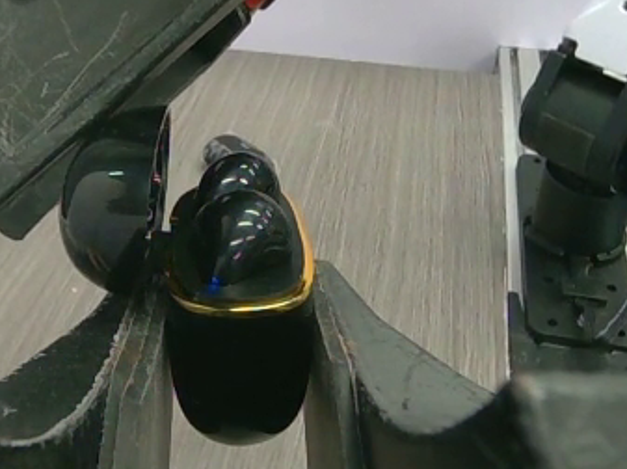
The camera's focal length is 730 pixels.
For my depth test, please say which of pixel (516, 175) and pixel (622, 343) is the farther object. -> pixel (516, 175)
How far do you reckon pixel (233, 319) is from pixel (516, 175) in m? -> 0.529 metres
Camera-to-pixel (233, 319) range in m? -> 0.109 metres
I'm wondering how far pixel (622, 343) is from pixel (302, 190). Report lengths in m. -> 0.253 metres
